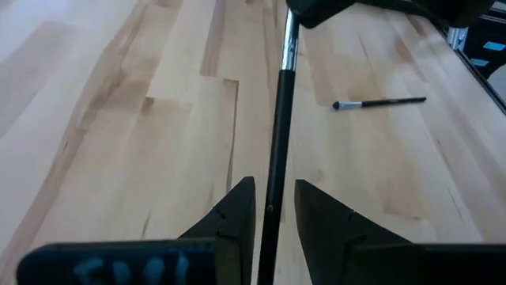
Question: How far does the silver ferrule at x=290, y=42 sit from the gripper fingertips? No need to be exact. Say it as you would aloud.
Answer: six centimetres

